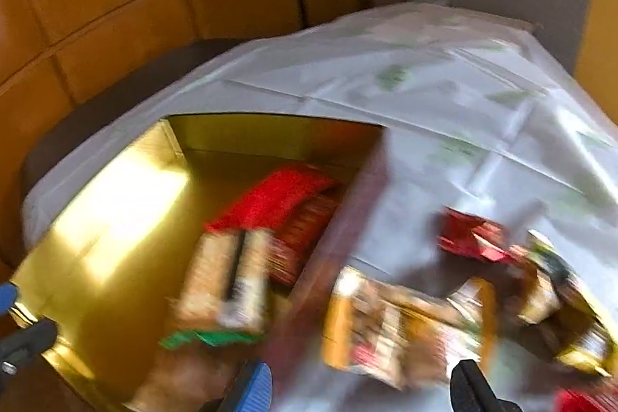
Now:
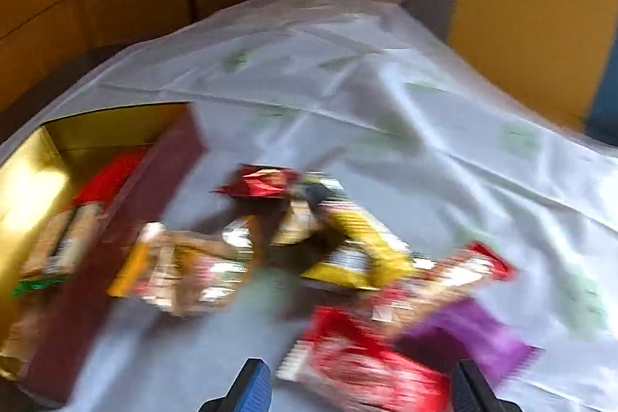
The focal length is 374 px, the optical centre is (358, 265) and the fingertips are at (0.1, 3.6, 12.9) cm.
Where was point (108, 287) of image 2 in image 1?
[320, 351]
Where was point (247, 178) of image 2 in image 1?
[472, 234]
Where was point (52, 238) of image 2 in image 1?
[216, 272]
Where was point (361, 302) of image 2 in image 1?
[600, 388]
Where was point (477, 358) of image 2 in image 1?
out of view
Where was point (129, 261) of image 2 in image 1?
[331, 316]
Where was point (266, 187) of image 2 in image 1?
[493, 247]
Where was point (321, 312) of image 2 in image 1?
[562, 396]
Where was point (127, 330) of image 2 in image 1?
[318, 393]
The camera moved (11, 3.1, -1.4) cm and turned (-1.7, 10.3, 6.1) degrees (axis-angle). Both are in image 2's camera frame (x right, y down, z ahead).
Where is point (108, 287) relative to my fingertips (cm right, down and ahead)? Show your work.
Match in image 1: (320, 351)
Lens distortion: too large to triangulate
Depth by eye ≈ 22.5 cm
Right of the camera ≈ -18.0 cm
Down from the camera ≈ 1.5 cm
From the fingertips = (right, down, depth) − fingertips = (-18.0, 1.5, 22.5) − (0.1, 3.6, 12.9) = (-18.1, -2.1, 9.6) cm
Between the fingers? no
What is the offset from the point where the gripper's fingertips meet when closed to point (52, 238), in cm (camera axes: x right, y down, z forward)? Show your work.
Match in image 1: (216, 272)
Lens distortion: too large to triangulate
Depth by eye ≈ 21.6 cm
Right of the camera ≈ -23.6 cm
Down from the camera ≈ -2.1 cm
From the fingertips = (right, down, depth) − fingertips = (-23.6, -2.1, 21.6) − (0.1, 3.6, 12.9) = (-23.7, -5.7, 8.7) cm
Between the fingers? no
